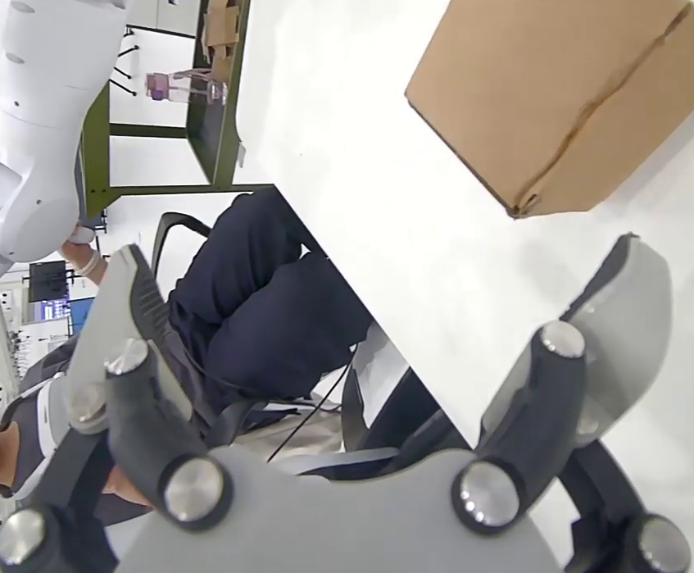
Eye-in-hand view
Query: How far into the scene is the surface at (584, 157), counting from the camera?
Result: 0.130 metres
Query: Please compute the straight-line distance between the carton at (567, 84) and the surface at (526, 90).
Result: 0.015 metres
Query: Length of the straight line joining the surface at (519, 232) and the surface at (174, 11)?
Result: 1.811 metres
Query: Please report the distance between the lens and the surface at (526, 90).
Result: 0.126 metres
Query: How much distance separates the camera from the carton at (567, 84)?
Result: 0.115 metres
